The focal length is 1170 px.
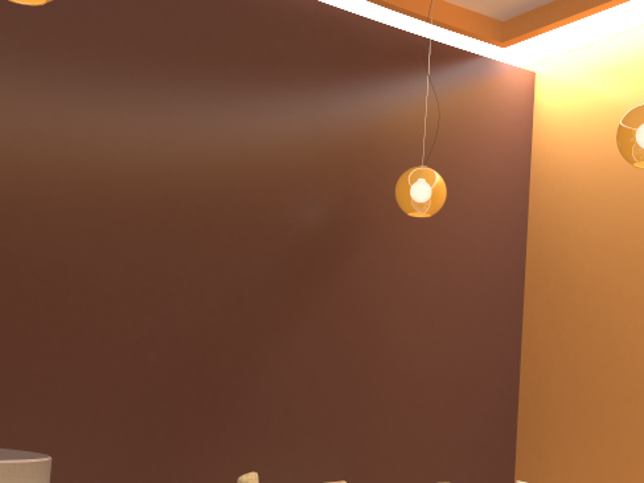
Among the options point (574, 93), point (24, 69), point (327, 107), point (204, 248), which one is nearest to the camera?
point (24, 69)

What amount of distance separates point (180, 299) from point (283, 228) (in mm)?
810

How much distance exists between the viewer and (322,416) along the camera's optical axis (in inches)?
272

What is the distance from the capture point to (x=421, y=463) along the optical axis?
23.8 feet

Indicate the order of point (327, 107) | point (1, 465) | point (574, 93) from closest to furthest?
point (1, 465), point (327, 107), point (574, 93)

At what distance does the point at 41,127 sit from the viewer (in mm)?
5939

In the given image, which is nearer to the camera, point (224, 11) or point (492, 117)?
point (224, 11)

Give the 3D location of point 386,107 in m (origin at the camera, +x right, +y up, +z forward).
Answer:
(0.41, 0.83, 7.41)

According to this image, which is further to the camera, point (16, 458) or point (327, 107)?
point (327, 107)

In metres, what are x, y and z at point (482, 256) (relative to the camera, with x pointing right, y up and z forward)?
(1.06, -0.09, 7.70)

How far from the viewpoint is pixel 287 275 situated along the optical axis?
22.5 ft

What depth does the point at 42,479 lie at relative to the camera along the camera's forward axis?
260 cm

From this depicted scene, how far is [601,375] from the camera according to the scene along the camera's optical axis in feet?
23.3

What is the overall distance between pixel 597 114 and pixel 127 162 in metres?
3.06

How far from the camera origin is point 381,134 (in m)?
7.36

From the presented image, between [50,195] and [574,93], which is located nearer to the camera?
[50,195]

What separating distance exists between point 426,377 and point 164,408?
72.2 inches

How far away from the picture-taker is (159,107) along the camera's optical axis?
6435 millimetres

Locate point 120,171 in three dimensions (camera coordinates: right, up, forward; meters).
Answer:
(-1.03, 0.36, 6.24)

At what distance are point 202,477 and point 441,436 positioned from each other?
5.59ft

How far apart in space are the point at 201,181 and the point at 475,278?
2059mm

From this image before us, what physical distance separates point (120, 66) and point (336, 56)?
1477 millimetres

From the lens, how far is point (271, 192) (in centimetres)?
686
